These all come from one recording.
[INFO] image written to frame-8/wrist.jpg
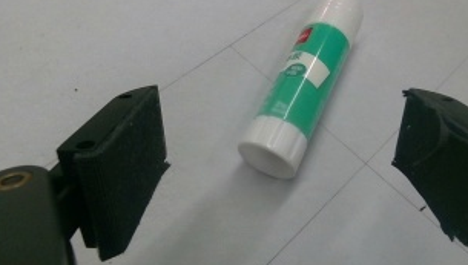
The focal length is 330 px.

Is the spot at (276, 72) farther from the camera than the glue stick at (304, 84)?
yes
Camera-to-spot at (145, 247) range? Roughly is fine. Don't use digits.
thirteen centimetres
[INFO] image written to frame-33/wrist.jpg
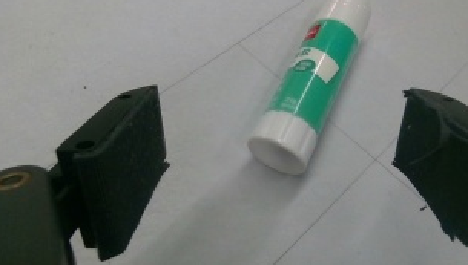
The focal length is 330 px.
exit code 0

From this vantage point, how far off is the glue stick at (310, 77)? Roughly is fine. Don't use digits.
fourteen centimetres
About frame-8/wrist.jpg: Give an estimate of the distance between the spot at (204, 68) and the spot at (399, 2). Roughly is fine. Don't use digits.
twelve centimetres
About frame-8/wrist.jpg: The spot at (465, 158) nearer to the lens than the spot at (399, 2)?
yes
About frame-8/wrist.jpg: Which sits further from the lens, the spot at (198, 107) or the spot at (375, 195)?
the spot at (198, 107)
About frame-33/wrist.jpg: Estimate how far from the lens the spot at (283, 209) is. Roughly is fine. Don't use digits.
thirteen centimetres
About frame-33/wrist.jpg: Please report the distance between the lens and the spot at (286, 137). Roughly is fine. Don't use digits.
twelve centimetres
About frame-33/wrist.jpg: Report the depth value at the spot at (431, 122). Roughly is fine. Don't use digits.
eight centimetres
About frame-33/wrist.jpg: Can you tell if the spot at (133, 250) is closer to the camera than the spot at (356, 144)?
yes
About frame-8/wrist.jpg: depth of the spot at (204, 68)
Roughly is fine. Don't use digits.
seventeen centimetres
